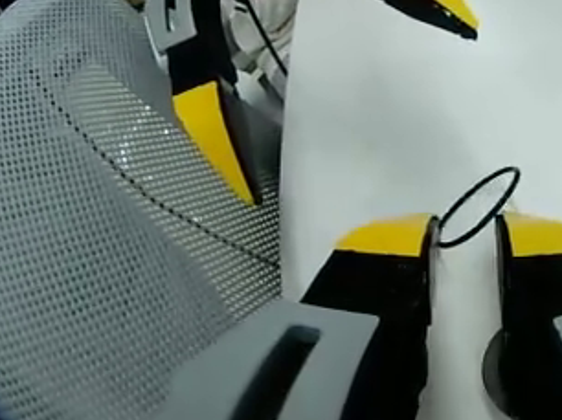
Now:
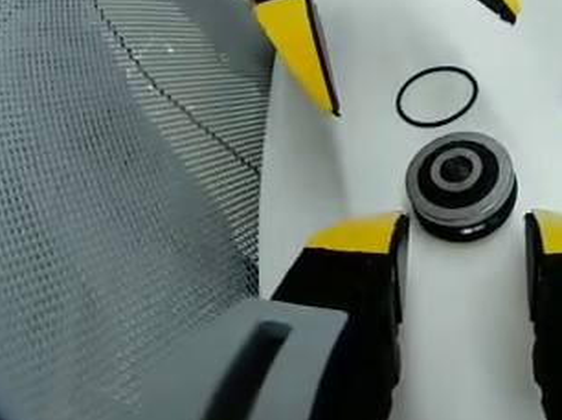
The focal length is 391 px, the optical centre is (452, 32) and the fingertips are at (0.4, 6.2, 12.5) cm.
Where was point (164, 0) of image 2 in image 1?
[125, 92]
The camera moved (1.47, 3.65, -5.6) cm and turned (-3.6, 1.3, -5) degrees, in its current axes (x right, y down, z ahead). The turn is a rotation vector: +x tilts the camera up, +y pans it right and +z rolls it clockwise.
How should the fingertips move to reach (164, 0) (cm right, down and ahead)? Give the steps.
In image 1: (125, 92)
Lens distortion: too large to triangulate
Depth by eye ≈ 20.4 cm
Right of the camera ≈ -18.9 cm
Down from the camera ≈ -2.1 cm
Offset = (right, down, depth) − fingertips = (-18.9, -2.1, 20.4) − (0.4, 6.2, 12.5) = (-19.3, -8.3, 7.9) cm
If I closed now, would that point be between the fingertips? no
